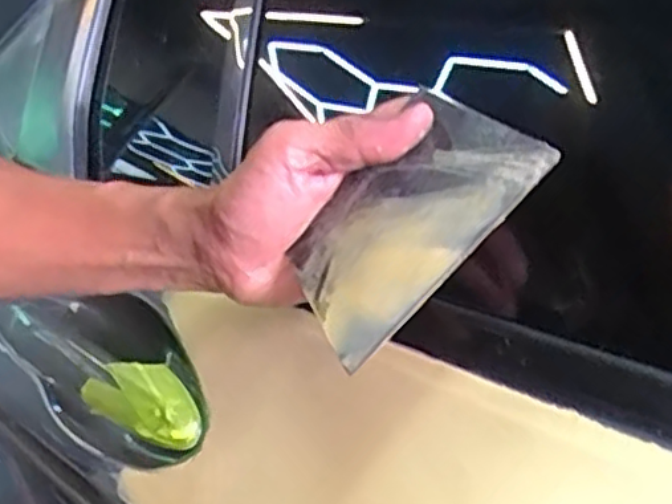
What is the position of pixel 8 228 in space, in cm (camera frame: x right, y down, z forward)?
(-17.4, -1.2, 42.9)

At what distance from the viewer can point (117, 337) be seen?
55.0 cm

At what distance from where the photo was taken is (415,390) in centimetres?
37.3

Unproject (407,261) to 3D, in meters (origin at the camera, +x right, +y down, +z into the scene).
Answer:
(0.031, 0.004, 0.353)

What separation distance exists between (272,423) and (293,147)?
143mm

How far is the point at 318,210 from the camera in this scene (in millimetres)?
393

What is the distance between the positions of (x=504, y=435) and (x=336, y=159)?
0.140 metres

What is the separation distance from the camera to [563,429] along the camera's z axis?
328 millimetres

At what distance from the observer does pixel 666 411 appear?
312 mm

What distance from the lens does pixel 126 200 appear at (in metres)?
0.416

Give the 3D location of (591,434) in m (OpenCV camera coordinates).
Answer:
(0.099, 0.071, 0.321)

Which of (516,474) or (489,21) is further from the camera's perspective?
(489,21)

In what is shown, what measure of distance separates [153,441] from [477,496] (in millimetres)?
195

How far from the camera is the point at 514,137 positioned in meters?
0.343

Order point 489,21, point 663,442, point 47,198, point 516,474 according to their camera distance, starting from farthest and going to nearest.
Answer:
point 489,21
point 47,198
point 516,474
point 663,442

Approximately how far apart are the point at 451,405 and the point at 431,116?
12.8cm

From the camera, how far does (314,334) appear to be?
0.422 m

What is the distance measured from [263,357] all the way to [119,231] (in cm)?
10.0

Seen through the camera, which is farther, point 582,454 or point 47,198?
point 47,198

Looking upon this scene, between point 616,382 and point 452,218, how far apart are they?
92 millimetres

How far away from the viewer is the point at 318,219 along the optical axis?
393 millimetres

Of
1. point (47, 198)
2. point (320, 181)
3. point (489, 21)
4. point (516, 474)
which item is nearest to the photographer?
point (516, 474)

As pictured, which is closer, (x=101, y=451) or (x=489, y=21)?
(x=101, y=451)
